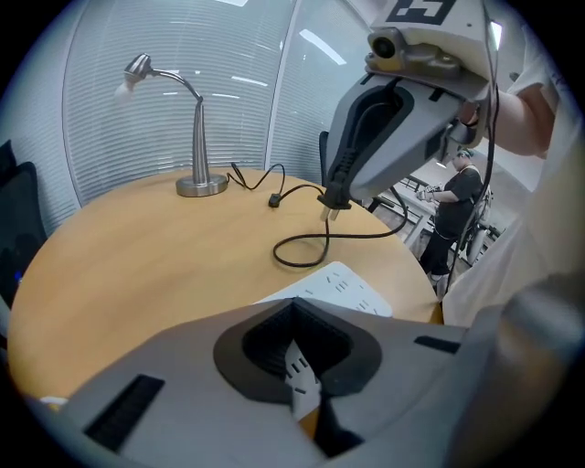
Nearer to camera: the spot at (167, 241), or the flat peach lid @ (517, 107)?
I don't see any flat peach lid in this image.
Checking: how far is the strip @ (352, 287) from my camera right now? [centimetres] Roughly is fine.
14 cm
